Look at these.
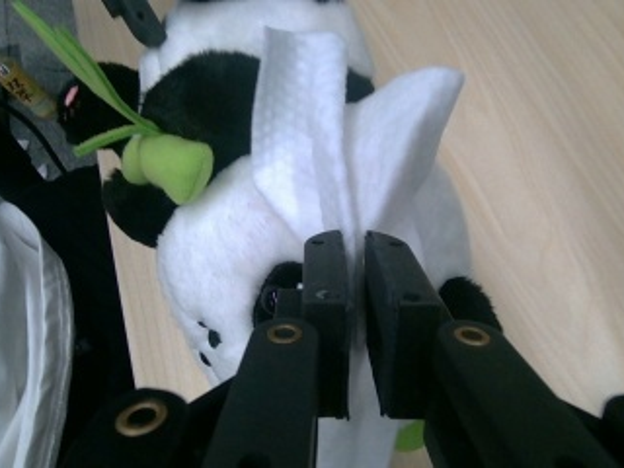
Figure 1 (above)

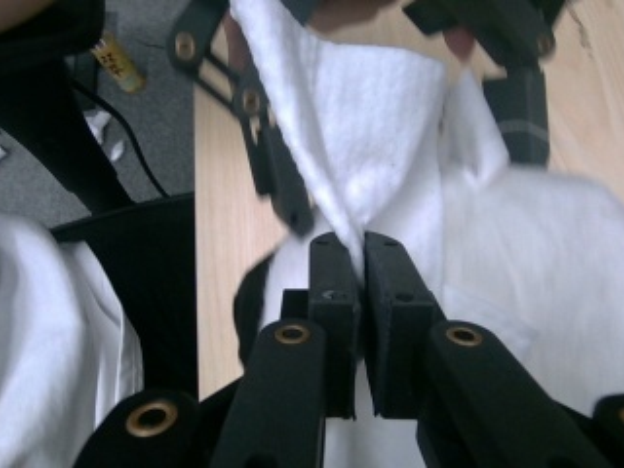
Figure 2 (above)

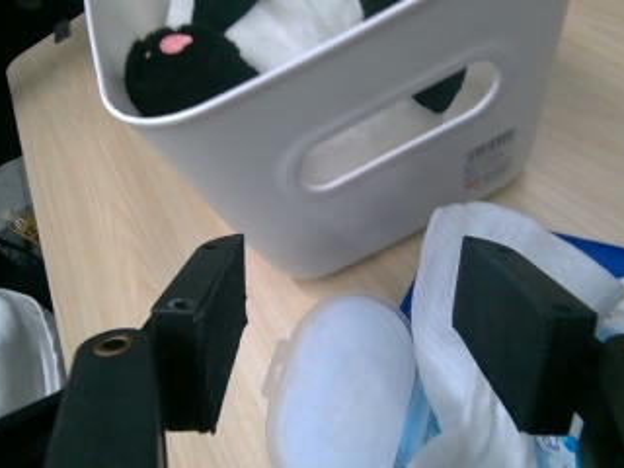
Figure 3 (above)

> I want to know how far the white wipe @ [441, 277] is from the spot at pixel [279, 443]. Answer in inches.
roughly 3.9 in
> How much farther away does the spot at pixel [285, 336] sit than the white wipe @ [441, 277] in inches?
roughly 3.3 in
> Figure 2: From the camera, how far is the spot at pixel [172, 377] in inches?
roughly 13.1 in
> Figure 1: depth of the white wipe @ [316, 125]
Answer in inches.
roughly 4.8 in
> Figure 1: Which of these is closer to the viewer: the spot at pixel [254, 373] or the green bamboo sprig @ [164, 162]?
the spot at pixel [254, 373]
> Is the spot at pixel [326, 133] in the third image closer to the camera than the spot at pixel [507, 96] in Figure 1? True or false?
true
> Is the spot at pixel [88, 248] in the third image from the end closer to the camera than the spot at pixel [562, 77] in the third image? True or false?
false
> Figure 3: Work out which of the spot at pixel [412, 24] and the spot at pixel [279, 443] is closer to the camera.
the spot at pixel [412, 24]
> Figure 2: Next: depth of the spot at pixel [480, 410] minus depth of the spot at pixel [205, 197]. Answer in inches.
roughly -8.6 in
